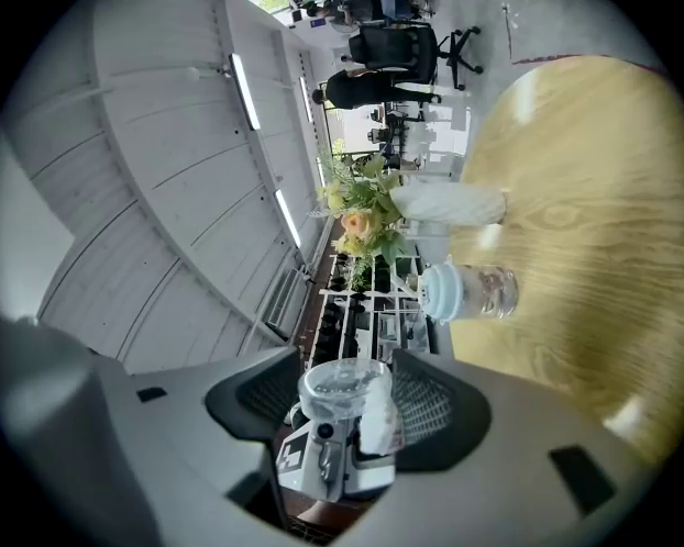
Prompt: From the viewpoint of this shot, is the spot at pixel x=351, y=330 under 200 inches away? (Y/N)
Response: Y

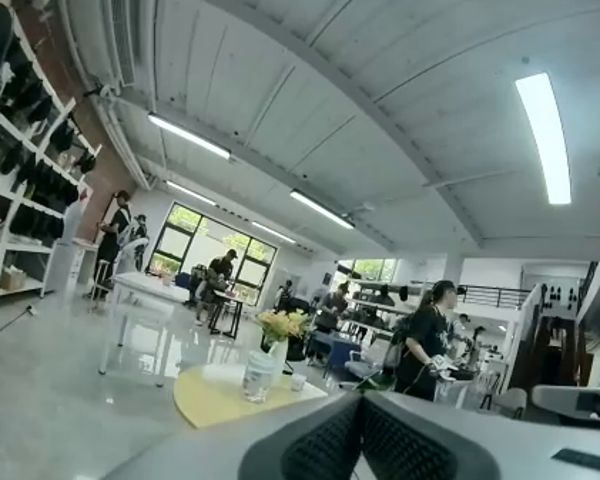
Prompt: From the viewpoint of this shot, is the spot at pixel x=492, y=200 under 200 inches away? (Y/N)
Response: Y

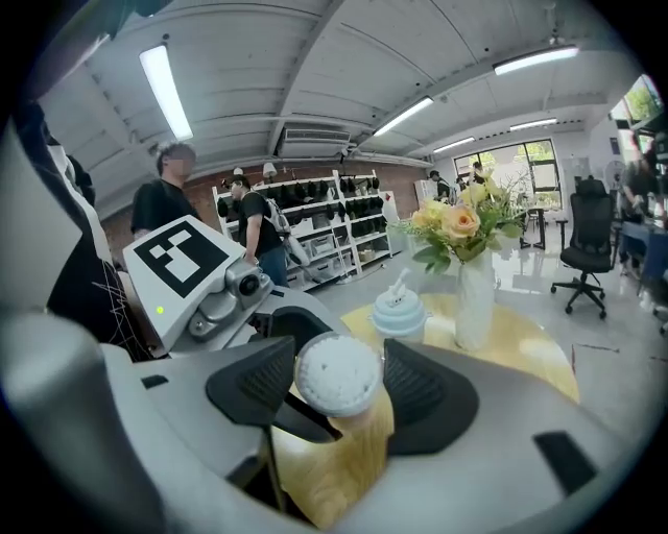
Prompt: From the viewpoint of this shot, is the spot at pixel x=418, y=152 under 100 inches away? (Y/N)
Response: N

